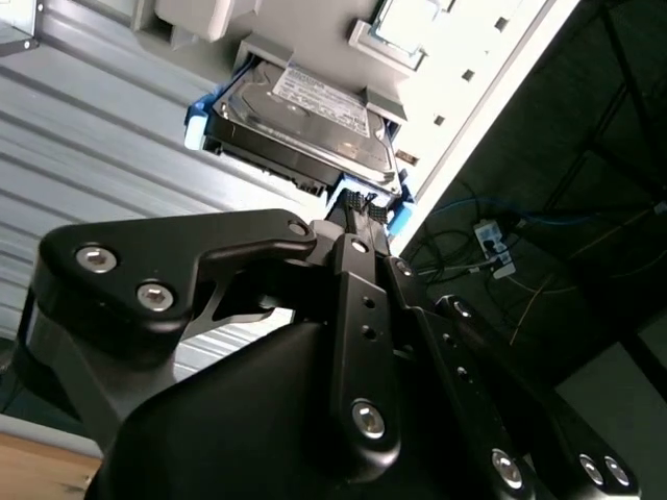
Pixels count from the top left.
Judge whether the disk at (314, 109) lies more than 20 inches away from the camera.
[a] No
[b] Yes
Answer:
[a] No
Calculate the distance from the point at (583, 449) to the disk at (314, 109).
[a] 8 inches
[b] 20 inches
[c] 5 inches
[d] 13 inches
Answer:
[a] 8 inches
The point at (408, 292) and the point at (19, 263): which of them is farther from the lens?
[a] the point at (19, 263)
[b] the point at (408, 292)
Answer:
[a] the point at (19, 263)
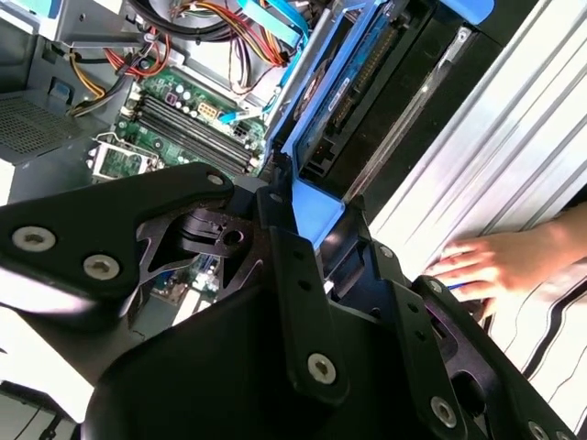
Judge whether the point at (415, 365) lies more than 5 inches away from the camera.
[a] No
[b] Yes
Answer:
[a] No
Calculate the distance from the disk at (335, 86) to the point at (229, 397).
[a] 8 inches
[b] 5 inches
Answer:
[b] 5 inches
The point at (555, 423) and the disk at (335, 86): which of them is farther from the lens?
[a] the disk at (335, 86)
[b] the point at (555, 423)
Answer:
[a] the disk at (335, 86)
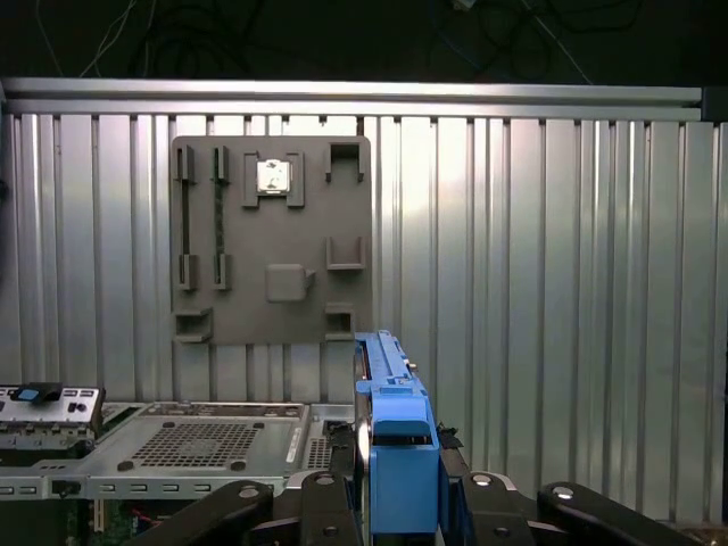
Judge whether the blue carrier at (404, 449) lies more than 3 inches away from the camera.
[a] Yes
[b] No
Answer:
[a] Yes
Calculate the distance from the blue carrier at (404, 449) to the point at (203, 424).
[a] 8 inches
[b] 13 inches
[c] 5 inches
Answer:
[b] 13 inches
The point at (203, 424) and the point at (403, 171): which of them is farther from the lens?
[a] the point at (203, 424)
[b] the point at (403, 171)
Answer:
[b] the point at (403, 171)
